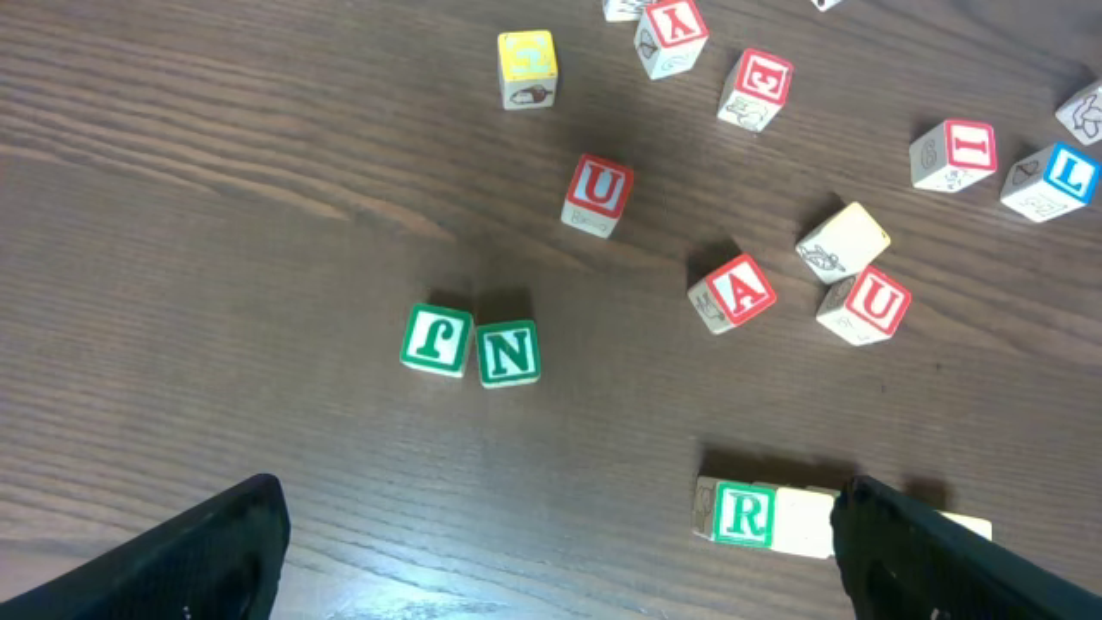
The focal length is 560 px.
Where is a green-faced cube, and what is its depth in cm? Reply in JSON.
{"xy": [438, 329], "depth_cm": 27.3}
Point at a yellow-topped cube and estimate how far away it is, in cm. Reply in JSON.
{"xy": [526, 59], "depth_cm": 30.6}
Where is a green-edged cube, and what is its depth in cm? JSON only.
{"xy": [732, 507], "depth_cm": 26.9}
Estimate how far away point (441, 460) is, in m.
0.290
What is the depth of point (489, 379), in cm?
27.1
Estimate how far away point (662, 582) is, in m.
0.288
